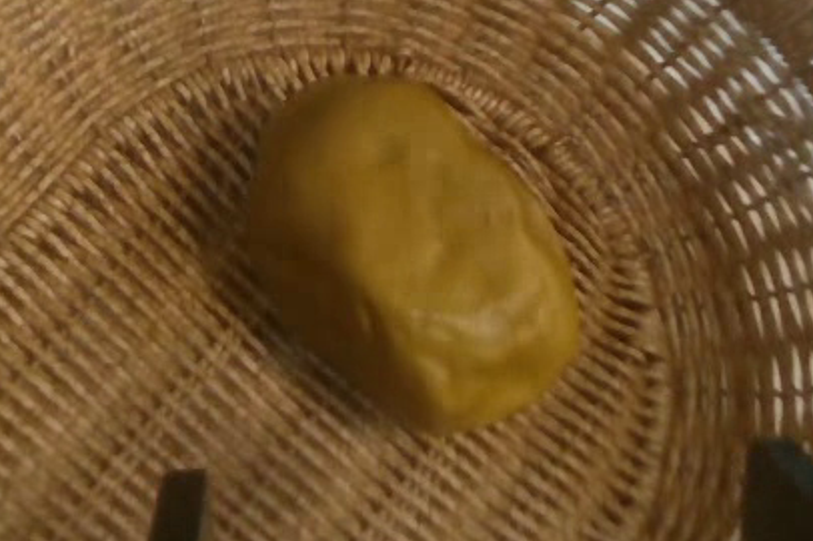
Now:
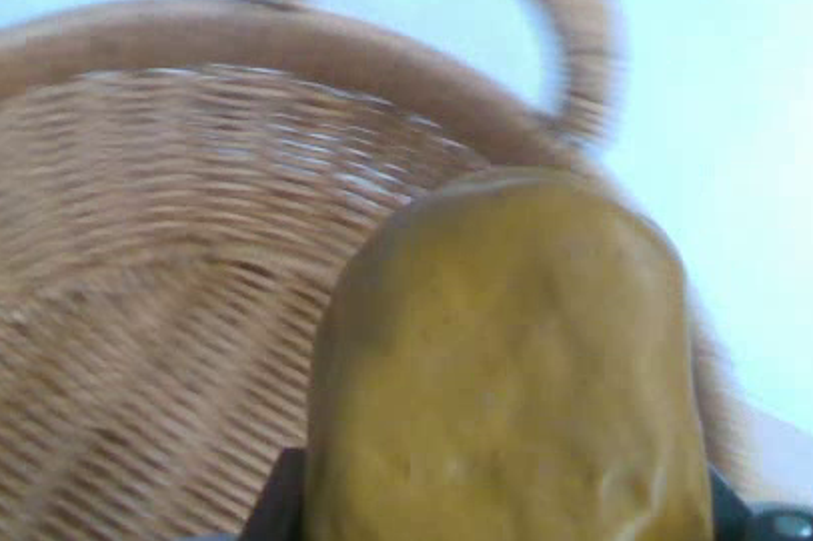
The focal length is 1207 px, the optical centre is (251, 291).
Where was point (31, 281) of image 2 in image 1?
[209, 58]
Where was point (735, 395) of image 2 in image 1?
out of view
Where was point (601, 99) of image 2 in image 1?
out of view
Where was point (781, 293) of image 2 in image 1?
out of view
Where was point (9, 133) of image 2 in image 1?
out of view
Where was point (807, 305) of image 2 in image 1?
out of view
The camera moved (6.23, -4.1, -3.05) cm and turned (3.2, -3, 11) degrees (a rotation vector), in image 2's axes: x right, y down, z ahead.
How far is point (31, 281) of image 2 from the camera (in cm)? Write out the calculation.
In image 1: (209, 58)
Lens distortion: small
Without the rotation = (209, 58) rotated by (-3.2, 3, -11) degrees = (235, 133)
Parallax in x = 235 − 31 = 204 px
Pixels from centre = 235 − 251 = -16 px
Depth = (focal length × move right − pixels from centre × move ahead) / parallax = (1207 × 6.23 − (-16) × (-3.05)) / 204 = (7519.61 − 48.8) / 204 = 7470.81 / 204 = 36.6 cm
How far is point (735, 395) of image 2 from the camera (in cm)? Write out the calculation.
In image 1: out of view, so can't triangulate
Depth by eye ≈ 30.9 cm
